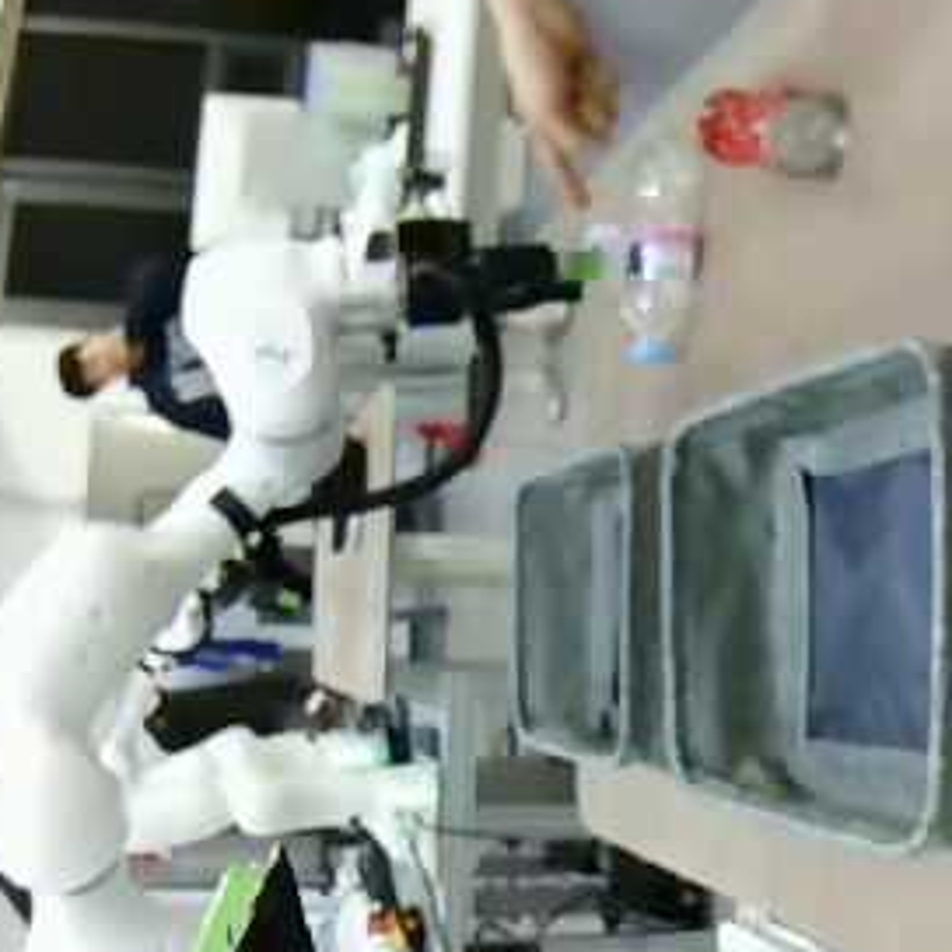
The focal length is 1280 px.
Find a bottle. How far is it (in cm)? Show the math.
Position in the image: (670, 180)
Opposite edges: (654, 363), (672, 143)
Apparent size = sqrt((672 - 654)**2 + (363 - 143)**2) = 221 px
Physical size ~ 17.0 cm
Distance from the camera = focal length * physical size / apparent size = 1280 * 17.0 / 221 = 98.5 cm
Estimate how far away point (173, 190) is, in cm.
562.1
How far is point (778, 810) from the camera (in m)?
0.64
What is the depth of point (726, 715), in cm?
76.1
